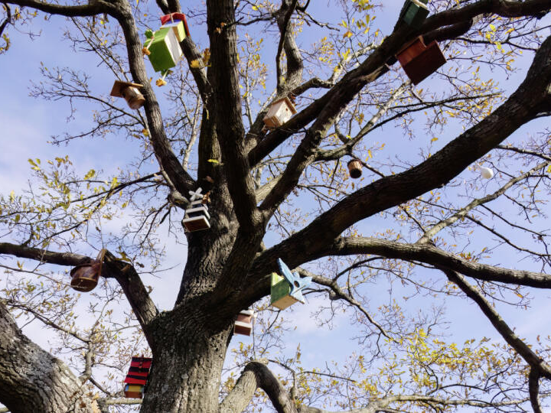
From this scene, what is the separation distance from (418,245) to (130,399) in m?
3.37

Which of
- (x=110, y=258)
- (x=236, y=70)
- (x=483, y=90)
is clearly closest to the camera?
(x=236, y=70)

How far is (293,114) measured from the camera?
4275 mm

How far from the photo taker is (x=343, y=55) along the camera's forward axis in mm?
5693

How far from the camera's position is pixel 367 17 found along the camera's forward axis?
4531 millimetres

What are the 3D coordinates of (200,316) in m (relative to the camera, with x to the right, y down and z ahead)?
(-0.59, 0.86, 3.37)

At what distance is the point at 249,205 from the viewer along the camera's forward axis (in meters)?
2.81

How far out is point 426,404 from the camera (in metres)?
5.17

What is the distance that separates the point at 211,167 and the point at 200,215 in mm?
897

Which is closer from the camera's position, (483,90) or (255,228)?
(255,228)

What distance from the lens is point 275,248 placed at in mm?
3391

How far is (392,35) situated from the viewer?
2.90 m

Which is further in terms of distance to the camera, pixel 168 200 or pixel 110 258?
pixel 168 200

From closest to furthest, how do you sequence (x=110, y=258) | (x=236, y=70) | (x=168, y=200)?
(x=236, y=70), (x=110, y=258), (x=168, y=200)

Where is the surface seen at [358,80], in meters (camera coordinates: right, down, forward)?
(0.56, -0.84, 2.86)

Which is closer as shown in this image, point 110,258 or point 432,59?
point 432,59

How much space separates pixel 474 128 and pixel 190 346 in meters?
2.59

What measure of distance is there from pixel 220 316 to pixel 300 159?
4.46 ft

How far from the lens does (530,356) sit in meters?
3.63

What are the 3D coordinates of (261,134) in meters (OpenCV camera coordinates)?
(-0.17, -0.86, 5.13)

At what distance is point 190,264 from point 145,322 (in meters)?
0.67

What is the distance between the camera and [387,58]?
3067 millimetres

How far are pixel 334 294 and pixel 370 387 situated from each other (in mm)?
2491
